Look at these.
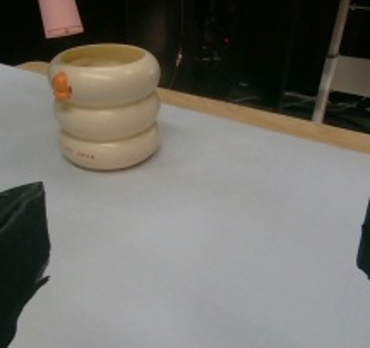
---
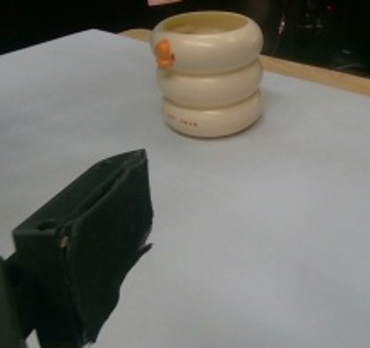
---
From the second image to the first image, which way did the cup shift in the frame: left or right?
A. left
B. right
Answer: A
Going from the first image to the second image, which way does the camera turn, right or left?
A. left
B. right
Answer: A
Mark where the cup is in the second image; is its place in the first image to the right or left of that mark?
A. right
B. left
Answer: B
